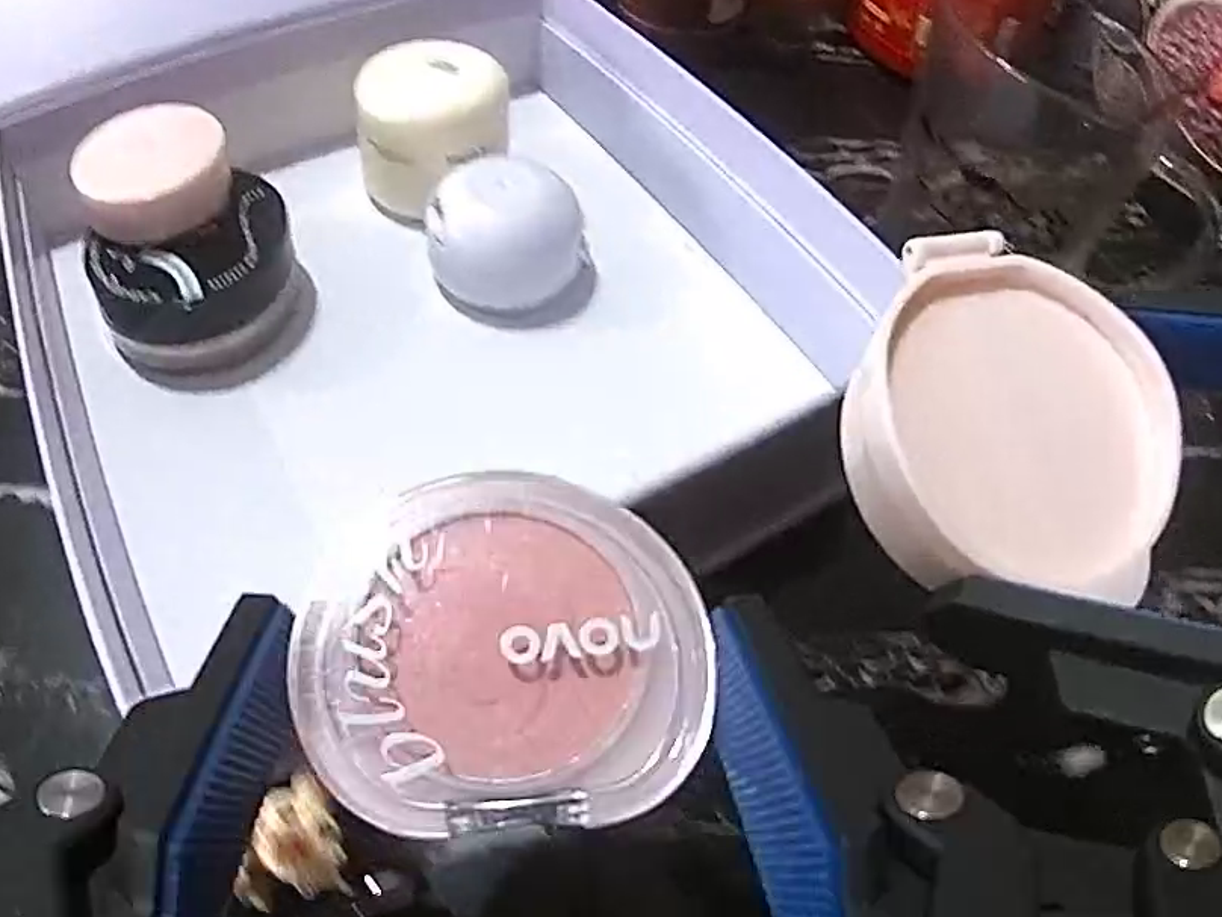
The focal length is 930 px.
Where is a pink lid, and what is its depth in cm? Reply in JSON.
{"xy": [150, 167], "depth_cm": 26.5}
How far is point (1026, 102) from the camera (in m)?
0.223
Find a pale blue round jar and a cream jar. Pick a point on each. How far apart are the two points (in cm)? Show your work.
Pale blue round jar: at (507, 232), depth ≈ 28.2 cm
Cream jar: at (431, 123), depth ≈ 29.6 cm
Difference across the image ≈ 4.6 cm
Depth difference = 29.6 - 28.2 = 1.4 cm
Total distance = sqrt(difference across the image^2 + depth difference^2) = sqrt(4.6^2 + 1.4^2) = 4.8 cm
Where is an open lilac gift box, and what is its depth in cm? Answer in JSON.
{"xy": [814, 236], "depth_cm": 27.2}
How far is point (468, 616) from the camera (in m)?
0.119
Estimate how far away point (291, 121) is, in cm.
34.4
